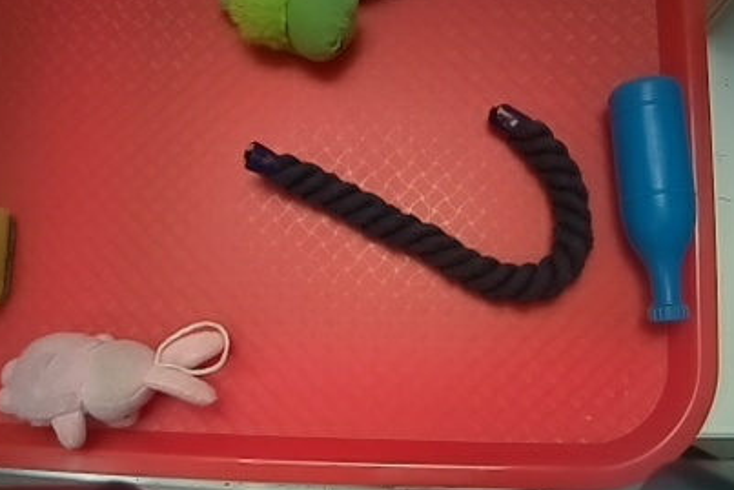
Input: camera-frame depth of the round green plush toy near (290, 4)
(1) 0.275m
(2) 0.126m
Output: (1) 0.275m
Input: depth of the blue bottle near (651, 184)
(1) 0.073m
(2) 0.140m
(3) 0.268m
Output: (3) 0.268m
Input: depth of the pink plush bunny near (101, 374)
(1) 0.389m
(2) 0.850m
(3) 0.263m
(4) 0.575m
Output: (3) 0.263m
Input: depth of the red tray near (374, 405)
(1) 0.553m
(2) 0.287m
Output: (2) 0.287m
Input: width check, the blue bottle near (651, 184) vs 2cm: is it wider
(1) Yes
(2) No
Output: (1) Yes
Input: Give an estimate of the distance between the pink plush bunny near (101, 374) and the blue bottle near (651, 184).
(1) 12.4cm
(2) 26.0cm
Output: (2) 26.0cm
